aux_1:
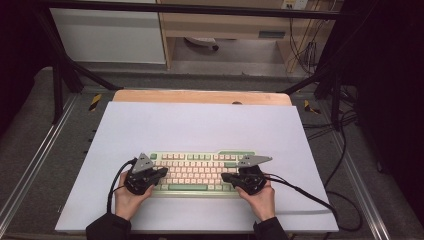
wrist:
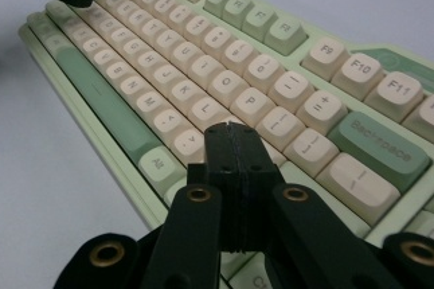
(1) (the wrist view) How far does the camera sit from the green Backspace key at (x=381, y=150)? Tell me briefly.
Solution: 11.9 cm or so.
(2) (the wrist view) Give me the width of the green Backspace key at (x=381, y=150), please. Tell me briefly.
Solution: Best guess: 1.7 cm.
